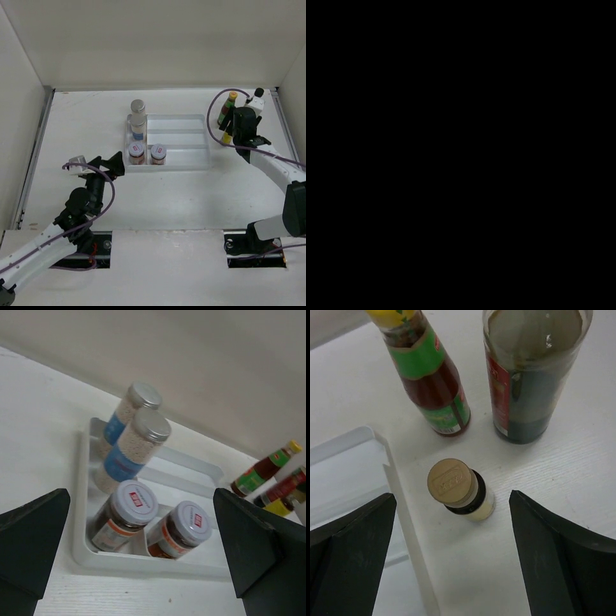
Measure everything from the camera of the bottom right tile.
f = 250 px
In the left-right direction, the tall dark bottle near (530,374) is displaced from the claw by 2.0 in to the right.
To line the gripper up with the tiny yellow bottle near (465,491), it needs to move 0.3 in to the right.
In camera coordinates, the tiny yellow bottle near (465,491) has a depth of 5.8 in.
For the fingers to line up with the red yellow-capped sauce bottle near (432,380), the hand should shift 0.7 in to the left.
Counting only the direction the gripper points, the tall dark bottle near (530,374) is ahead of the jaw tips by 2.7 in.
